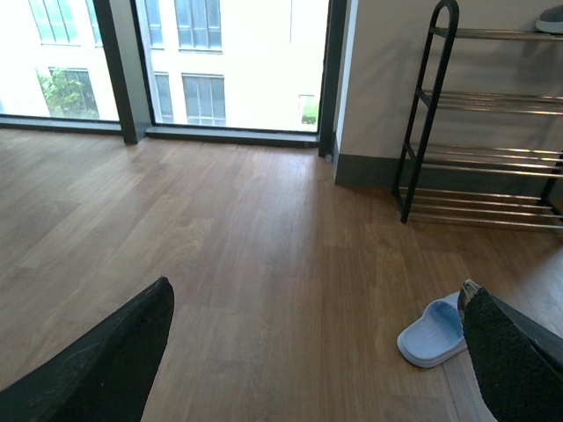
Range to the surface at (x=251, y=228)? Answer in a sentence.
From the lens, the surface at (x=251, y=228) is about 102.9 centimeters away.
What's the depth to the surface at (x=482, y=235)? Answer in a sentence.
Relative to the camera, the surface at (x=482, y=235) sits at a depth of 100.8 centimeters.
Which one is closer to the lens, the surface at (x=257, y=187) or the surface at (x=362, y=76), in this image? Answer in a sentence.
When the surface at (x=257, y=187) and the surface at (x=362, y=76) are compared by distance to the camera, the closer is the surface at (x=362, y=76).
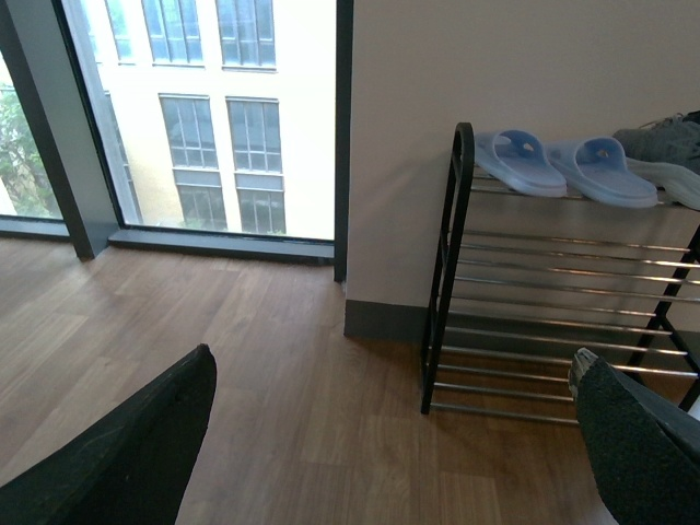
Range to the surface at (x=257, y=45)? Answer in a sentence.
From the lens, the surface at (x=257, y=45) is about 117.1 centimeters away.
What's the depth to the surface at (x=468, y=446)? Answer in a sentence.
Relative to the camera, the surface at (x=468, y=446) sits at a depth of 80.0 centimeters.
Which one is closer to the lens, the surface at (x=364, y=299) or the surface at (x=626, y=156), in this image? Answer in a sentence.
When the surface at (x=364, y=299) and the surface at (x=626, y=156) are compared by distance to the camera, the closer is the surface at (x=626, y=156).
